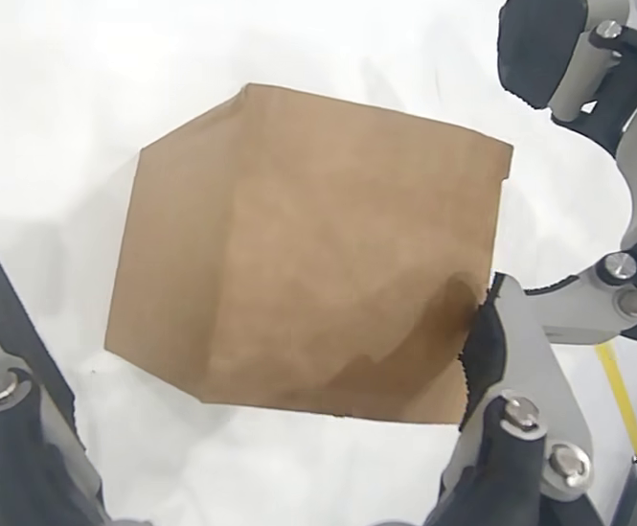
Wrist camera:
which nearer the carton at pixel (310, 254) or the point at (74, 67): the carton at pixel (310, 254)
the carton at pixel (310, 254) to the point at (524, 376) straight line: 2.0 inches
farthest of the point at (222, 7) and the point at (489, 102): the point at (489, 102)
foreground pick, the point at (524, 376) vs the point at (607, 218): the point at (524, 376)
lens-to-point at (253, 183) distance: 4.1 inches
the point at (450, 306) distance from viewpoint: 4.8 inches
